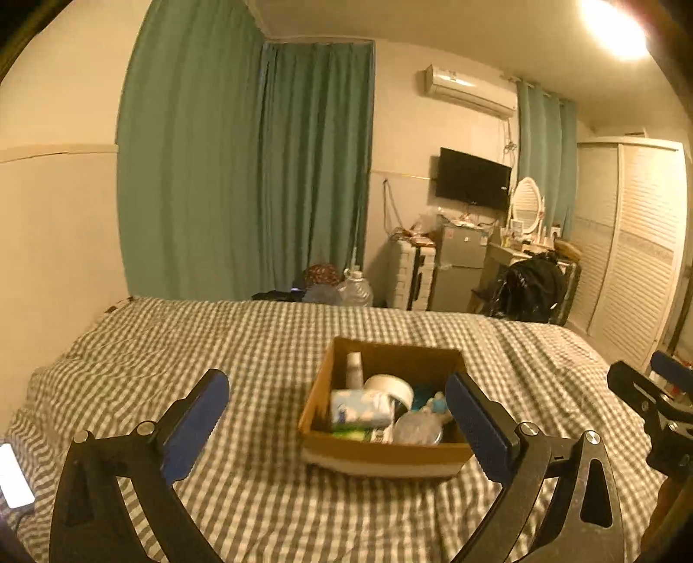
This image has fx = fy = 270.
1. Camera-to-point (x=496, y=140) range in m? A rough figure will do. Tell me briefly.
Approximately 1.8 m.
2. Camera-to-point (x=219, y=180) range in m? A rough figure will do. Tell me briefly.
Approximately 1.4 m.
3. Camera-to-point (x=296, y=127) range in m? A rough figure will do. Tell me briefly.
Approximately 1.9 m.
4. Camera-to-point (x=213, y=179) range in m? A rough figure will do. Tell me briefly.
Approximately 1.3 m.
